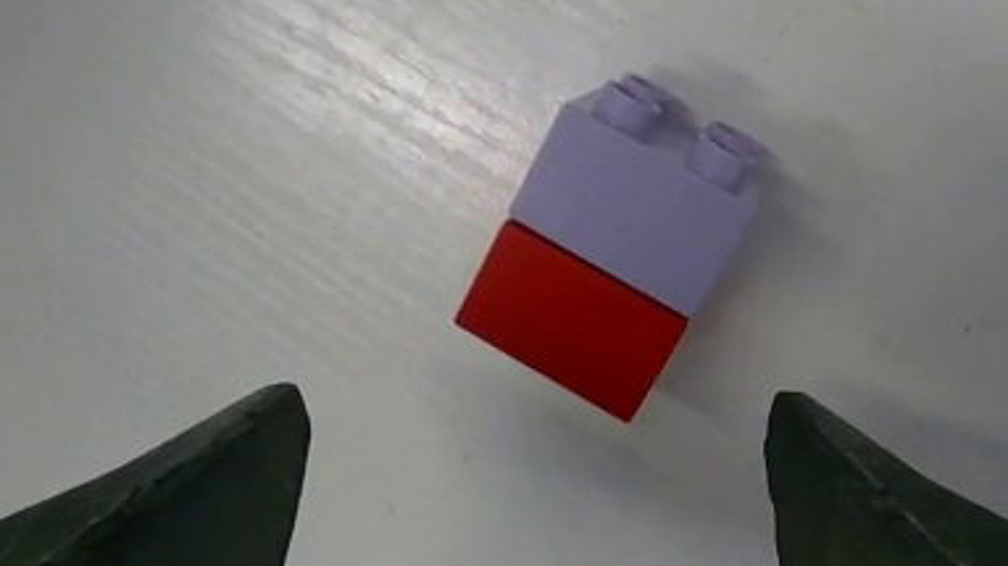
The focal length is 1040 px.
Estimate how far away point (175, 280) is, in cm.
20.3
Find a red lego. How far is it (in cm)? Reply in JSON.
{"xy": [538, 304], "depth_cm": 15.6}
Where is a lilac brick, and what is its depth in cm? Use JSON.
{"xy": [648, 196], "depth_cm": 15.1}
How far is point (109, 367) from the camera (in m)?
0.212
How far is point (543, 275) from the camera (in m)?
0.155
